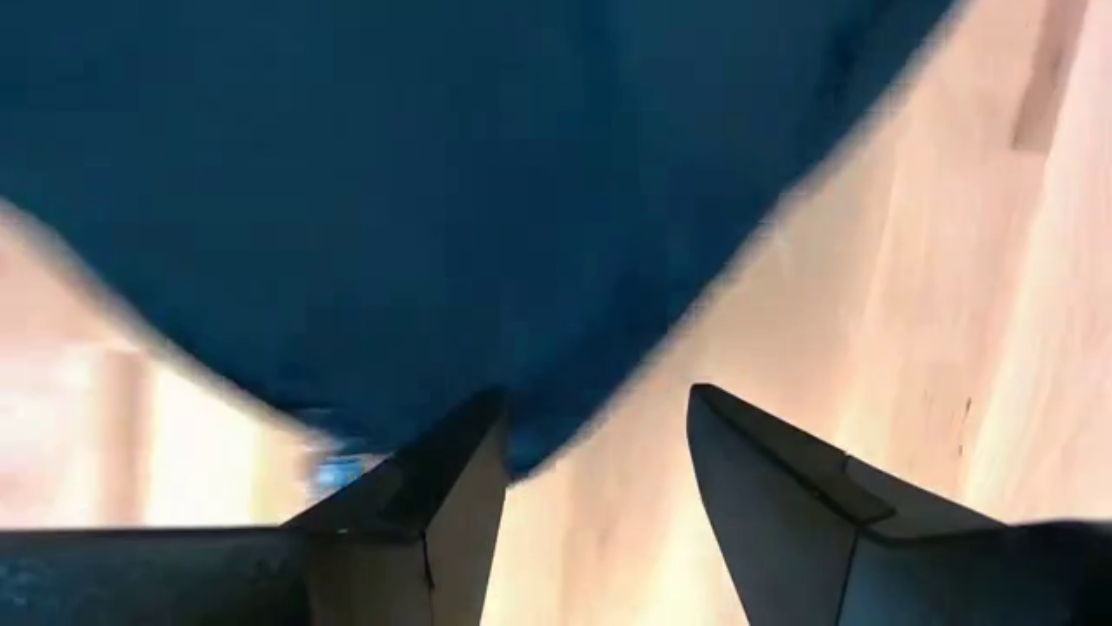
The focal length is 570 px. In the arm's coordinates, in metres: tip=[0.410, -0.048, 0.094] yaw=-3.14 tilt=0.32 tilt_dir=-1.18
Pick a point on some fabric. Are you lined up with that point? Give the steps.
Fabric: at (523, 261)
Spot straight below the gripper: (615, 351)
Error right in the image ~ -0.031 m
Error up in the image ~ 0.031 m
Image right, in the arm's axes = (cos(yaw), sin(yaw)) = (cos(-3.14), sin(-3.14)) = (-1.000, -0.002)
Image up, in the arm's axes = (-sin(yaw), cos(yaw)) = (0.002, -1.000)
Move = error right * image right + error up * image up = -0.031 * (-1.000, -0.002) + 0.031 * (0.002, -1.000) = (0.031, -0.031) m
Goal = tip + move = (0.410, -0.048) + (0.031, -0.031) = (0.441, -0.079) m
Length of the move = sqrt(0.031**2 + (-0.031)**2) = 0.044 m
Lined up (within 0.02 m)? 0.044 >= 0.02, so no
